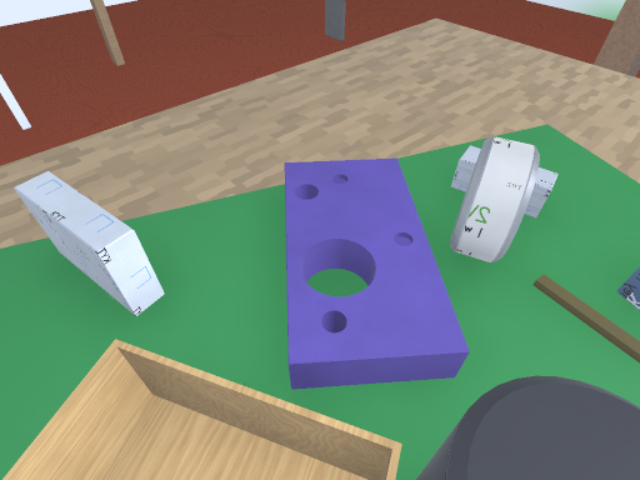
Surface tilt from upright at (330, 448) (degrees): 0
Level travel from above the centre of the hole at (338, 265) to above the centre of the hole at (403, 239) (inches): 2.0
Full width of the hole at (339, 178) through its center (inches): 0.5
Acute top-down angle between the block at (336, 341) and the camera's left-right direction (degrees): 86
